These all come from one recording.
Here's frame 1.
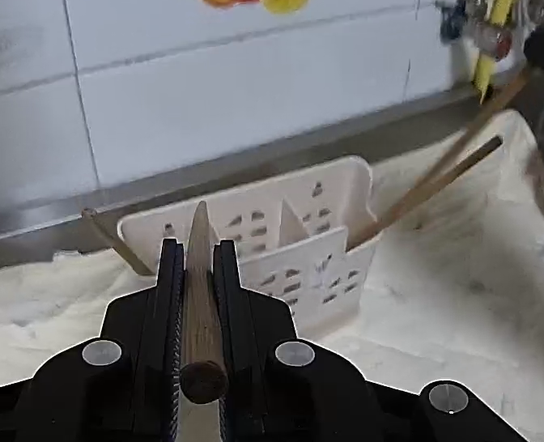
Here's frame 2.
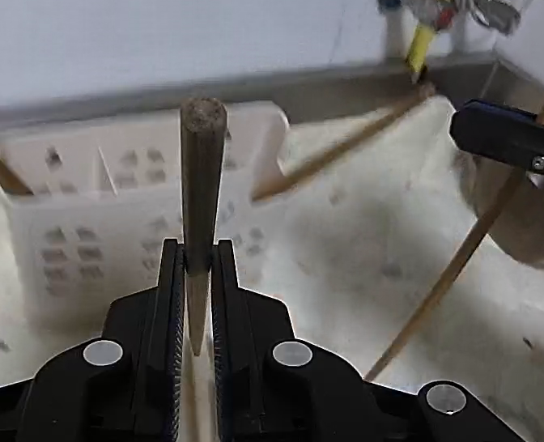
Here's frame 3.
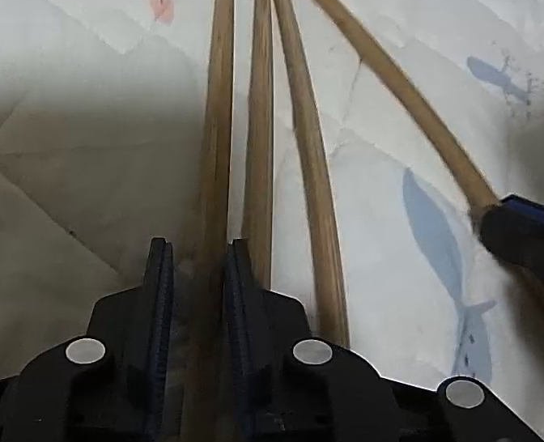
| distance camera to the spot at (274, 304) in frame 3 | 9.9 cm |
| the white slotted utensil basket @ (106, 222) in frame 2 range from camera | 27.1 cm |
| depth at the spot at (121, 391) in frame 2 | 8.0 cm |
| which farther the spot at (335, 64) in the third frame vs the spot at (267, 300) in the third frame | the spot at (335, 64) in the third frame |
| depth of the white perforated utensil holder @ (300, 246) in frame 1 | 33.0 cm |
